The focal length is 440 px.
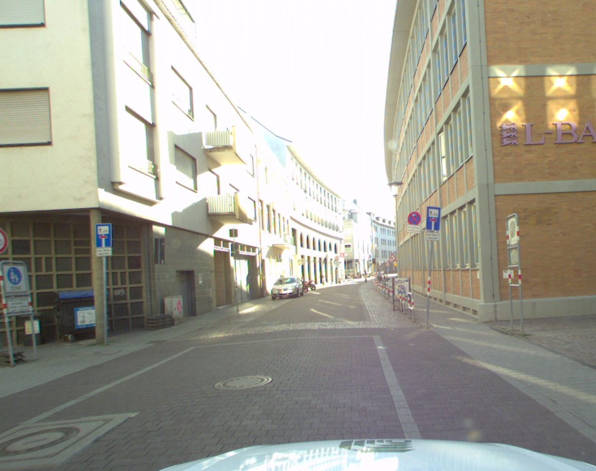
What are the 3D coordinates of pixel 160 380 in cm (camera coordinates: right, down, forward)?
(-205, 223, 712)

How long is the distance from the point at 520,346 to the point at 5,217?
1363cm

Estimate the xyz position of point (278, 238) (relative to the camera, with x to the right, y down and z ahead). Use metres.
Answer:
(-1.42, 0.33, 40.83)

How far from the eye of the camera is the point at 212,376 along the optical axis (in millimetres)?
6839

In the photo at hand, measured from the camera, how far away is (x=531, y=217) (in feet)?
37.5

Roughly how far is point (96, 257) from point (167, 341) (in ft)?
9.35

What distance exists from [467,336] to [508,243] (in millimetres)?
2348

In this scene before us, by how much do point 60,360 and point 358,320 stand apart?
7.71m

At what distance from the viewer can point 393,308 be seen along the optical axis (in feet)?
54.1

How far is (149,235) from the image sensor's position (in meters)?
16.0

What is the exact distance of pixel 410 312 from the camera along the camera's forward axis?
1522cm

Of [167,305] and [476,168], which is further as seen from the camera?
[167,305]

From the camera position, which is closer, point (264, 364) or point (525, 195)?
point (264, 364)

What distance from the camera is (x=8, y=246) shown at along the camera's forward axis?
10.9m

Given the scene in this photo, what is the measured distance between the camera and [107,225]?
15.5 m

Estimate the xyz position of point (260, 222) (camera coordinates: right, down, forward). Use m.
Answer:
(-2.52, -0.94, 34.64)

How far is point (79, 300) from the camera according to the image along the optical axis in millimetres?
13527

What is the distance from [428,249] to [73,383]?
16.1m

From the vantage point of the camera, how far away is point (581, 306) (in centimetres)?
1085

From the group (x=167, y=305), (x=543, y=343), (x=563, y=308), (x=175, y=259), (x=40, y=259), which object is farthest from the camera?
(x=175, y=259)

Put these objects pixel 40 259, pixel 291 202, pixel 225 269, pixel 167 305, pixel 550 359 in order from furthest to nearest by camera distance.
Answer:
pixel 291 202 → pixel 225 269 → pixel 167 305 → pixel 40 259 → pixel 550 359

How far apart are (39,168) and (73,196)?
1155mm

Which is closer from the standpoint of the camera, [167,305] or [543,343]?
[543,343]
